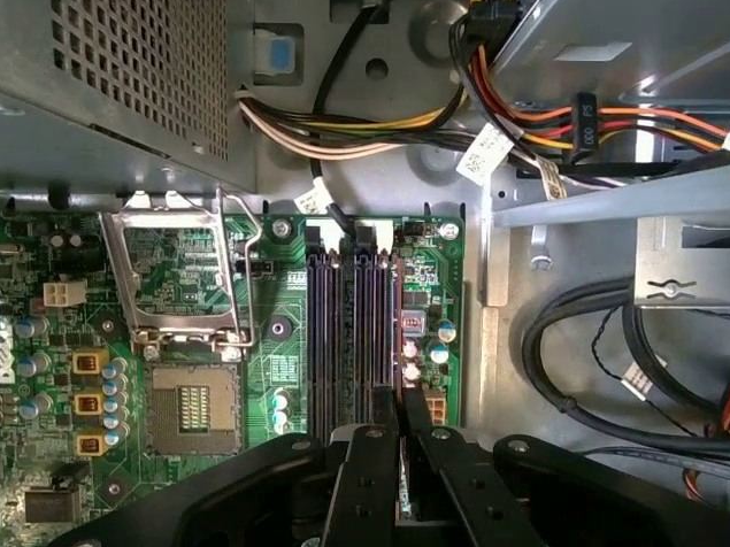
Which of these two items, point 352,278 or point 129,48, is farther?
point 352,278

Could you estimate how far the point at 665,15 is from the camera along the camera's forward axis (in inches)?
4.43

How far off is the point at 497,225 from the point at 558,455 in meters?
0.110

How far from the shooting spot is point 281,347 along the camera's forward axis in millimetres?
199

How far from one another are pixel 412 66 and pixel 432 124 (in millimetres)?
32

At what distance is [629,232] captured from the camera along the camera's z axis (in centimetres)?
20.8

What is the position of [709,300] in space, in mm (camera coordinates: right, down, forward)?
(120, 9, 155)

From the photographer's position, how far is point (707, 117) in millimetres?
181

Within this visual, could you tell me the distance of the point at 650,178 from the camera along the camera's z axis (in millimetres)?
188

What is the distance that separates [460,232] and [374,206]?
4.0cm

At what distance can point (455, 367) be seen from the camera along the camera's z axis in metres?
0.200

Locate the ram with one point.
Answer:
(401, 491)

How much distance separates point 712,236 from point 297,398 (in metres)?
0.171

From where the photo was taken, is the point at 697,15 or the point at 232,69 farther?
the point at 232,69

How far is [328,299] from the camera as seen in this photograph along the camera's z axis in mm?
192

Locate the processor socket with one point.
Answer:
(187,405)

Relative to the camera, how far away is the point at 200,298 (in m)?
0.196

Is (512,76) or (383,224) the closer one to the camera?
(512,76)

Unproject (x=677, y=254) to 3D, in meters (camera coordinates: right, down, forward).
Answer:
(0.107, -0.007, 0.154)
